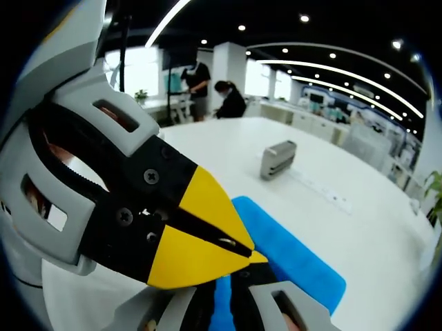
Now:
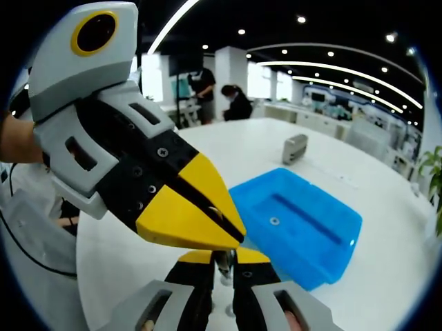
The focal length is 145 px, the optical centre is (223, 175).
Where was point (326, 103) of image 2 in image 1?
[324, 105]
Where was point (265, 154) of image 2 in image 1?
[242, 163]
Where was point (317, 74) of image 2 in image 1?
[317, 76]
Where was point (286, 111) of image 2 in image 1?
[283, 110]
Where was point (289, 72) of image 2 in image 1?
[289, 72]
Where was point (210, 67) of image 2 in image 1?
[206, 62]
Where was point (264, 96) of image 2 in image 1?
[261, 94]
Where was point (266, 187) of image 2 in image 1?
hidden
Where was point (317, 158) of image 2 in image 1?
[306, 170]
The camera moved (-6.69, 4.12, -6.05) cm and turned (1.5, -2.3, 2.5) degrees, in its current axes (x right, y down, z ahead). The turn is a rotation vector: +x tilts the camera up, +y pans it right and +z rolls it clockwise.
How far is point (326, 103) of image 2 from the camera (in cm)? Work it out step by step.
Match in image 1: (324, 105)
Lens distortion: too large to triangulate
Depth by eye ~ 362.1 cm
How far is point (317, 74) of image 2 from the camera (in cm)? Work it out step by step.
Match in image 1: (317, 76)
Lens distortion: too large to triangulate
Depth by eye ~ 363.6 cm
